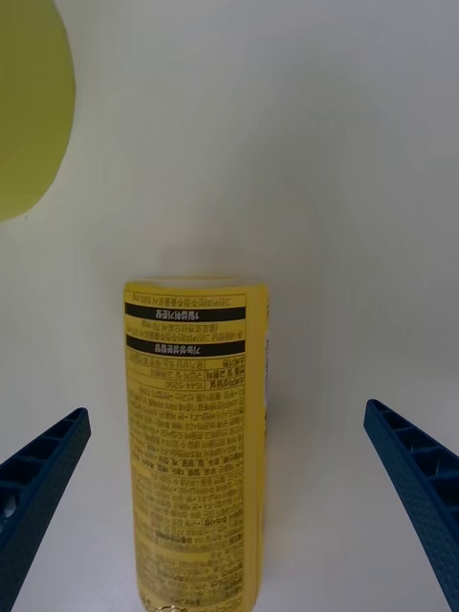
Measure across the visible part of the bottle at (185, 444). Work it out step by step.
Physical span ~ 6.0 cm
Endpoints: (129, 444), (265, 444)
Apparent span = 265 - 129 = 136 px
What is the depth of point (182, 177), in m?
0.20
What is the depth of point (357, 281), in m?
0.17
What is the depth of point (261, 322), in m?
0.15
